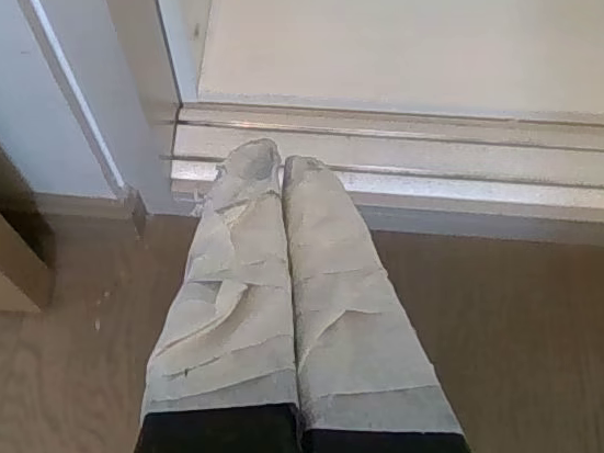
Report the point-to-point distance between the surface at (546, 25) and the surface at (270, 23).
[A] 11.3 cm
[B] 18.2 cm
[C] 29.3 cm
[D] 7.0 cm
[C] 29.3 cm
Of the surface at (33, 408) and the surface at (270, 23), is the latter farther from the camera?
[A] Yes
[B] No
[A] Yes
How much distance separates the camera from the surface at (546, 25)?
[A] 78.5 cm
[B] 41.5 cm
[C] 281.7 cm
[D] 148.7 cm
[A] 78.5 cm
What's the camera's distance to the surface at (387, 231)?
[A] 39.1 cm
[B] 76.7 cm
[C] 150.4 cm
[B] 76.7 cm
What's the distance from my viewpoint to the surface at (377, 70)?
[A] 76.0 cm
[B] 51.4 cm
[A] 76.0 cm
How far is the surface at (591, 59) from me, looking through this camera?
[A] 77.0 cm
[B] 39.0 cm
[A] 77.0 cm
distance from camera to the surface at (304, 6)?
[A] 78.8 cm
[B] 146.8 cm
[A] 78.8 cm
What's the 3D distance the surface at (33, 408) to the surface at (387, 231)?
[A] 341.7 cm
[B] 82.0 cm
[C] 40.2 cm
[D] 167.4 cm
[C] 40.2 cm
